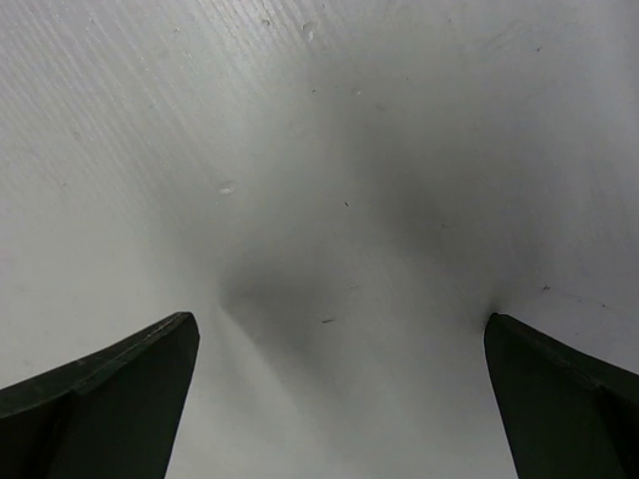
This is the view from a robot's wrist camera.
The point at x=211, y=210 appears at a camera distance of 15 centimeters.
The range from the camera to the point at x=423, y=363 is 16 centimeters.
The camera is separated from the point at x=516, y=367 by 12 centimeters.
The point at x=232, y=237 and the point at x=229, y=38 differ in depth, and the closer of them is the point at x=229, y=38.
